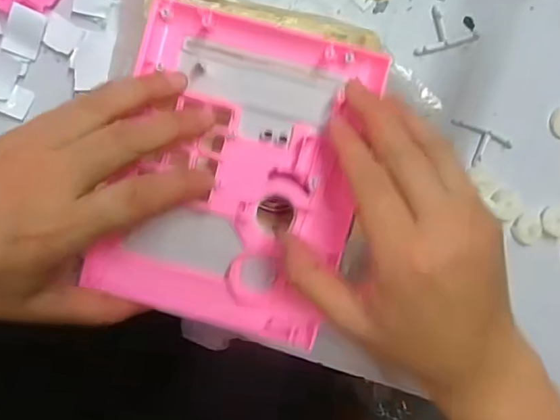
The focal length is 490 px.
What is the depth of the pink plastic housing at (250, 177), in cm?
26.9
